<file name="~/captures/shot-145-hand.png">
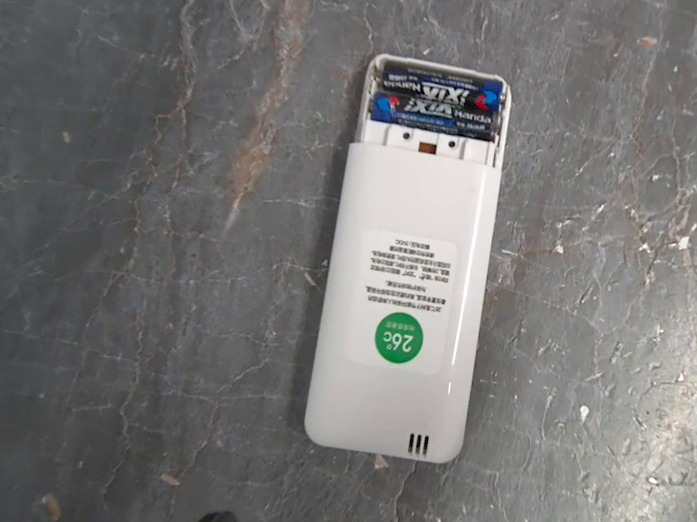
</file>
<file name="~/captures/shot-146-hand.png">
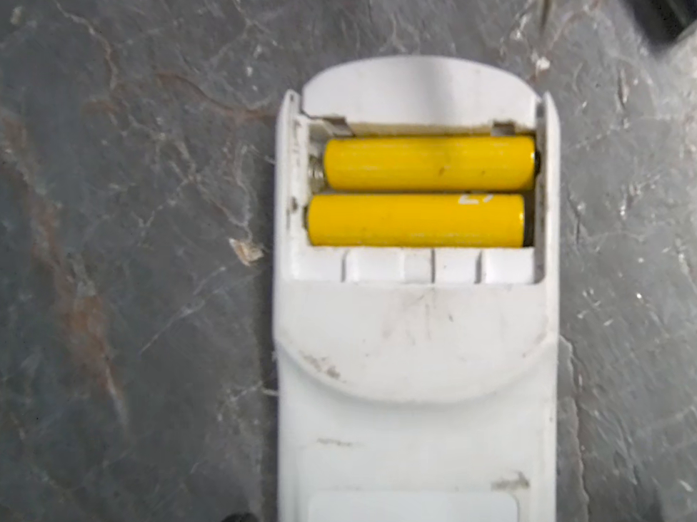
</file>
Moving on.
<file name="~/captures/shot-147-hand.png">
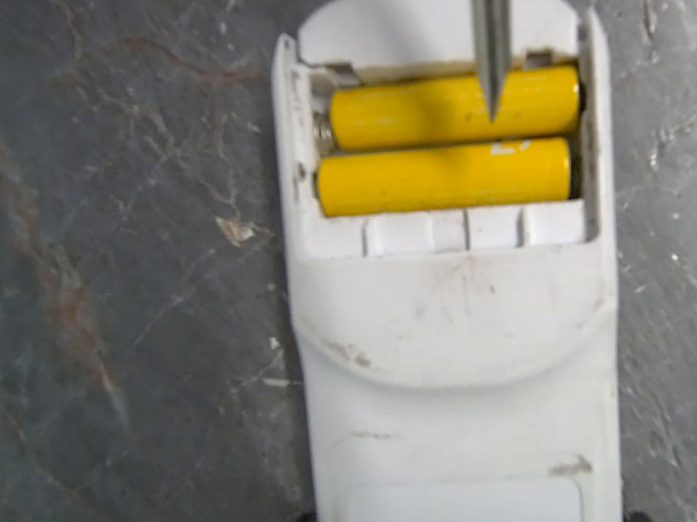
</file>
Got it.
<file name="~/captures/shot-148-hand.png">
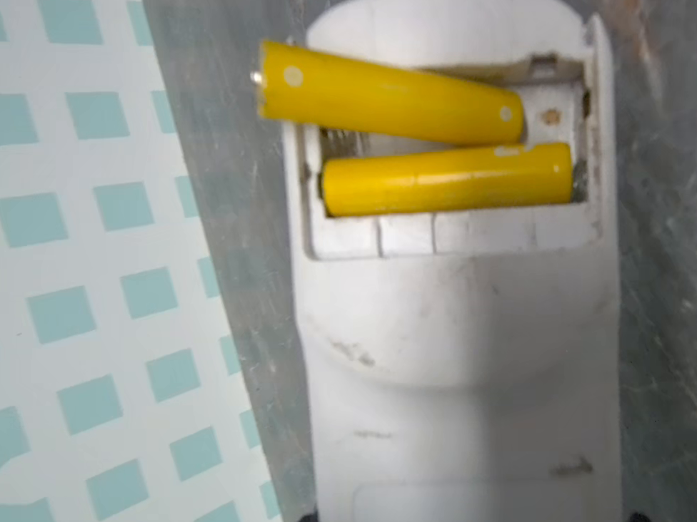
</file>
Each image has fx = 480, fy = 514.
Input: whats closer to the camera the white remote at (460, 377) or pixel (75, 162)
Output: Between the white remote at (460, 377) and pixel (75, 162), the one that comes first in depth is the white remote at (460, 377).
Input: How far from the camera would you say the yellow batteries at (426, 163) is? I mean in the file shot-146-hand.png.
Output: Seen from the camera, the yellow batteries at (426, 163) lie at a depth of 9.4 cm.
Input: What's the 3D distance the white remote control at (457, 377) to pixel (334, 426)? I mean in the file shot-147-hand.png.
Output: Between the white remote control at (457, 377) and pixel (334, 426), the distance is 2.4 cm.
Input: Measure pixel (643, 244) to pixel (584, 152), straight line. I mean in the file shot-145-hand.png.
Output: Measured in 3D, the distance from pixel (643, 244) to pixel (584, 152) is 4.0 cm.
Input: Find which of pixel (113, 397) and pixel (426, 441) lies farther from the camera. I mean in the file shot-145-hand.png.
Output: Between pixel (113, 397) and pixel (426, 441), the object deeper in the scene is pixel (113, 397).
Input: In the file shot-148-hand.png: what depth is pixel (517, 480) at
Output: The estimated depth of pixel (517, 480) from the camera is 7.6 cm.
